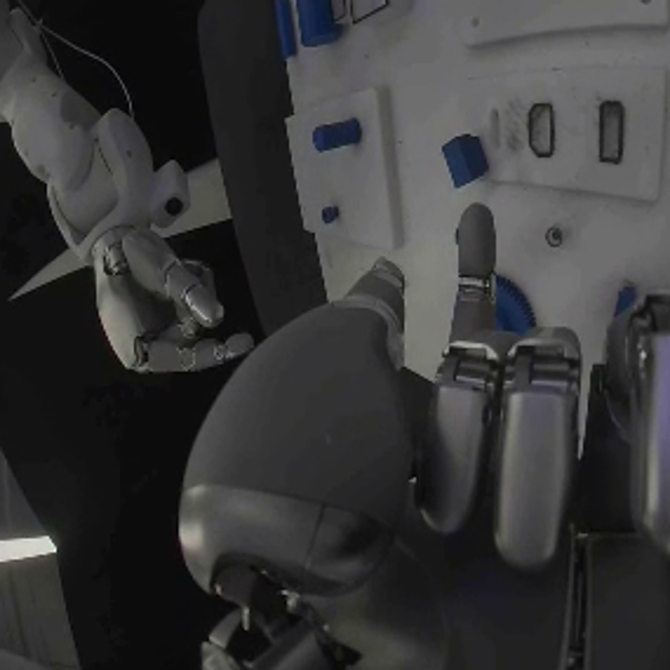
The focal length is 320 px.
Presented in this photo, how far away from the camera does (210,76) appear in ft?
1.537

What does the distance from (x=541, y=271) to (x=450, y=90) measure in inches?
4.20

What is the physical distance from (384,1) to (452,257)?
14.7 centimetres

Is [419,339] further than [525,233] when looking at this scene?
Yes

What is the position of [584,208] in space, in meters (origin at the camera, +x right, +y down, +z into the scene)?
(0.128, -0.052, 0.127)

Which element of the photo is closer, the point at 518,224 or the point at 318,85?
the point at 518,224

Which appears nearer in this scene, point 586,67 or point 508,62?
point 586,67

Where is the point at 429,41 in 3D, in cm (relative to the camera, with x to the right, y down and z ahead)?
(5.2, -14.8, 16.2)

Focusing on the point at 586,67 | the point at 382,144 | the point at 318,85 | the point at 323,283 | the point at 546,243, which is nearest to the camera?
the point at 586,67

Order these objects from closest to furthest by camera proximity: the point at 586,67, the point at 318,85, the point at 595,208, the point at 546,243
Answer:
the point at 586,67 < the point at 595,208 < the point at 546,243 < the point at 318,85

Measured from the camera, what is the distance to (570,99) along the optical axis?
0.351 ft

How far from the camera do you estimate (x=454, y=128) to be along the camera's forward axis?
17.3 centimetres

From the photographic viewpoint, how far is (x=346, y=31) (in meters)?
0.211

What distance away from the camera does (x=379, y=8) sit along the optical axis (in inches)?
6.30

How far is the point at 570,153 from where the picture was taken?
11.8 centimetres

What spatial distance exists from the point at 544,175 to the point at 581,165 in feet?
0.070

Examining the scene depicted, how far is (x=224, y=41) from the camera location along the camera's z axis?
15.46 inches

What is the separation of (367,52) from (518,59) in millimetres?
120

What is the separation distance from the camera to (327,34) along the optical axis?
20.8cm

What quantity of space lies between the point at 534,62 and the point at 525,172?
1.95 inches

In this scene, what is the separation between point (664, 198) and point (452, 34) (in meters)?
0.141

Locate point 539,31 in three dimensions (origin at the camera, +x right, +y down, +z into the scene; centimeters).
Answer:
(9.3, -11.9, 10.5)

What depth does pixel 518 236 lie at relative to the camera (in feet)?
0.545
